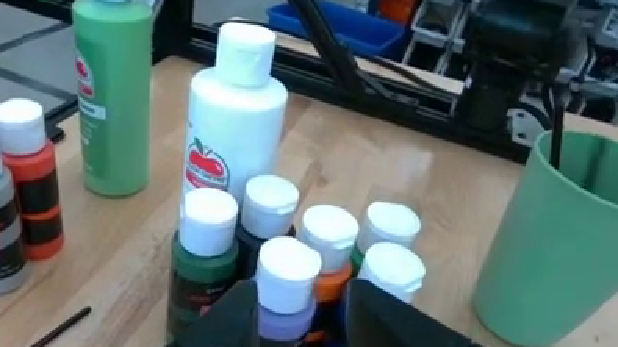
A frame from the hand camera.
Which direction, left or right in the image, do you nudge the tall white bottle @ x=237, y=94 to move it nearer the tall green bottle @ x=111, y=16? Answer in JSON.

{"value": "left"}

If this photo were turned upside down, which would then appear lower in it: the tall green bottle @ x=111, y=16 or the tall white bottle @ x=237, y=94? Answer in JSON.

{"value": "the tall green bottle"}

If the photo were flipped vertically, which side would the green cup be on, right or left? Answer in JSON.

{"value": "right"}

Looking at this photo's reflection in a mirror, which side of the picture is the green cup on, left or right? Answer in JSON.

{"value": "left"}

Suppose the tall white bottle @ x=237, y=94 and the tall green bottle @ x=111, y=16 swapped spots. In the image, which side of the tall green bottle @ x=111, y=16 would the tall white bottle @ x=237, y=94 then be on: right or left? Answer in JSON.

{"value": "left"}

